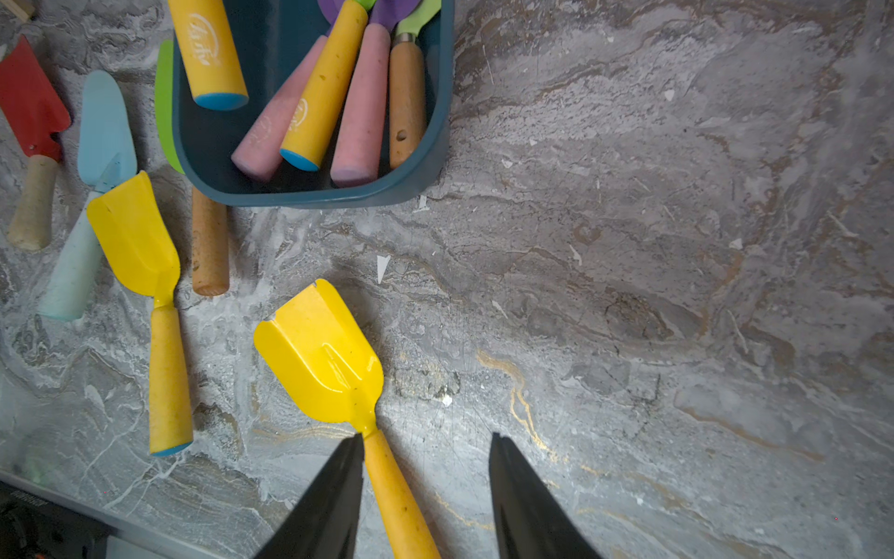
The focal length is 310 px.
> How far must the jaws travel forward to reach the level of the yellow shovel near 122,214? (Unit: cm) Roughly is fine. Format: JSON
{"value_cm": 18}
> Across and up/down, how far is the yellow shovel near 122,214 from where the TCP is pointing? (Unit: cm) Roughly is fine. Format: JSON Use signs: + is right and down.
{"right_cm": -25, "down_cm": -2}
